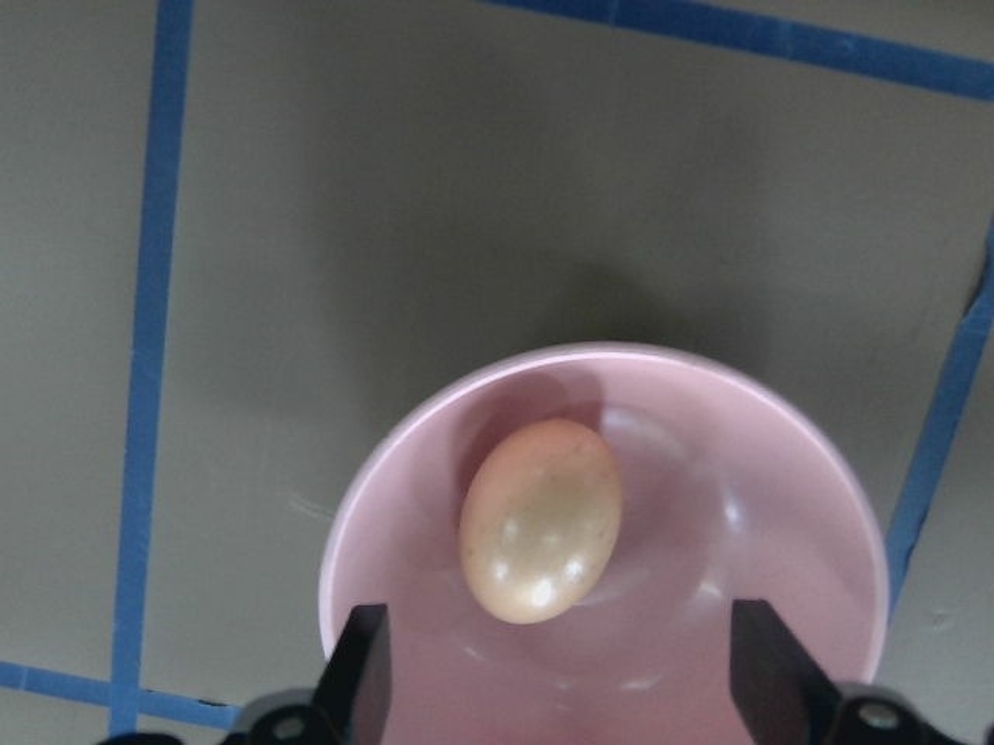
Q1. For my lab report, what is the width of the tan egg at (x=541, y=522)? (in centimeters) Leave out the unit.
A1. 4.3

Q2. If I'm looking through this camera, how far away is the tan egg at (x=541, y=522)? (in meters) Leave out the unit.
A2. 0.189

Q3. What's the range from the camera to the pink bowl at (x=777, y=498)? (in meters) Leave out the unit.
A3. 0.189

